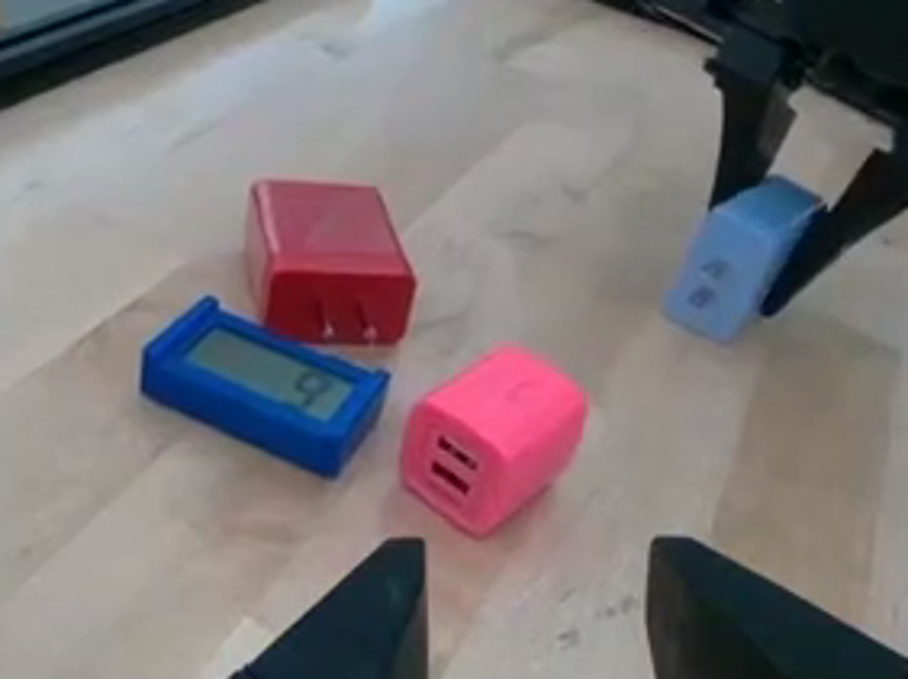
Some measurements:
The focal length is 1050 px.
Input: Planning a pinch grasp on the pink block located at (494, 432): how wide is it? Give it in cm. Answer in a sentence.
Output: The pink block located at (494, 432) has a width of 5.0 centimetres.
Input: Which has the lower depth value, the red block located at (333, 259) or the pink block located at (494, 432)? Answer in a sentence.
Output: Of the red block located at (333, 259) and the pink block located at (494, 432), the one in front from the camera's view is the pink block.
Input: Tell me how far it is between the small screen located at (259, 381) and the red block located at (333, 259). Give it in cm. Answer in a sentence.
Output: As the crow flies, the small screen located at (259, 381) to the red block located at (333, 259) is 5.0 centimetres.
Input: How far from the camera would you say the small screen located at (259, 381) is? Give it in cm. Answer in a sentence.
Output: From the look of it, the small screen located at (259, 381) is 29.5 centimetres from the camera.
